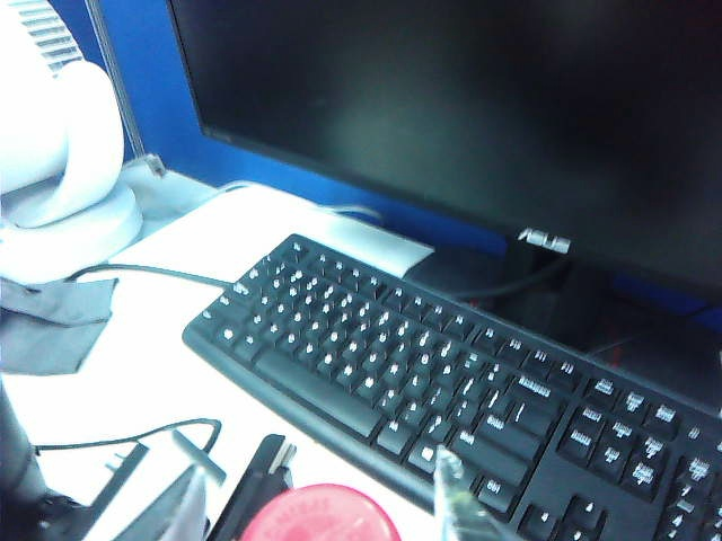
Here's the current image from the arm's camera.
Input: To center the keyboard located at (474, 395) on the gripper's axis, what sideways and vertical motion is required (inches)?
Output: right 3in / down 7in
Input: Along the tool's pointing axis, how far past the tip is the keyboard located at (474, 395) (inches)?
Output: about 8in
